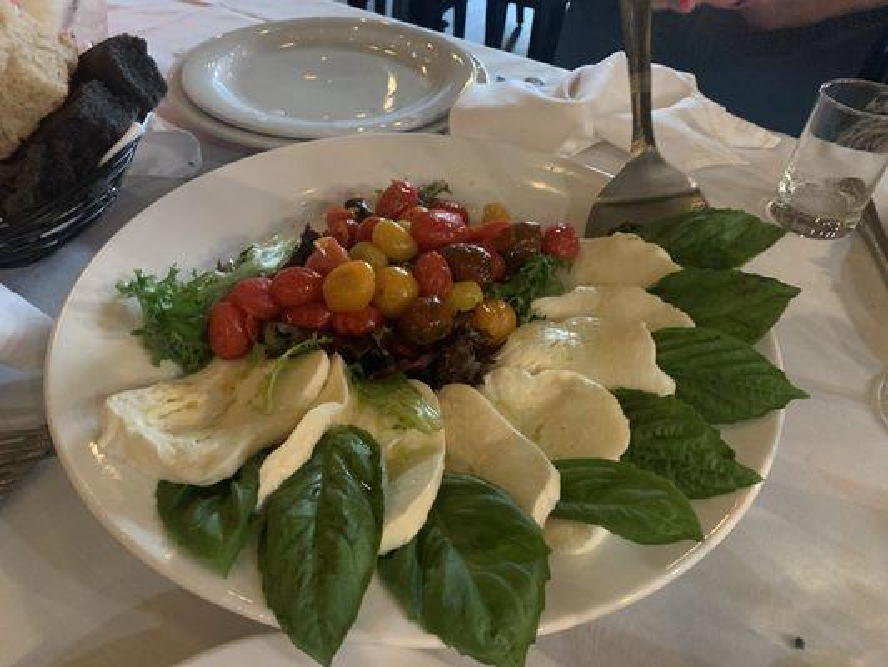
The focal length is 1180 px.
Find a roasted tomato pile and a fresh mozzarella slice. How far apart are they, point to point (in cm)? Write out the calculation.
Roasted tomato pile: at (395, 277), depth ≈ 59.7 cm
Fresh mozzarella slice: at (210, 417), depth ≈ 54.3 cm
Offset in the image plane ≈ 10.7 cm
Depth offset = 59.7 − 54.3 = 5.4 cm
Total distance = √(offset in the image plane² + depth offset²) = √(10.7² + 5.4²) = 12.0 cm
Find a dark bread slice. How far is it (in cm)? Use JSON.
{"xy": [124, 70], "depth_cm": 64.0}
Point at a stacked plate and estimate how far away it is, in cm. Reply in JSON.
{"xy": [320, 82], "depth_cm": 82.2}
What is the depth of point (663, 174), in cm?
69.4
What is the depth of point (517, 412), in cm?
55.0
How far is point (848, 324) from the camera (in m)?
0.669
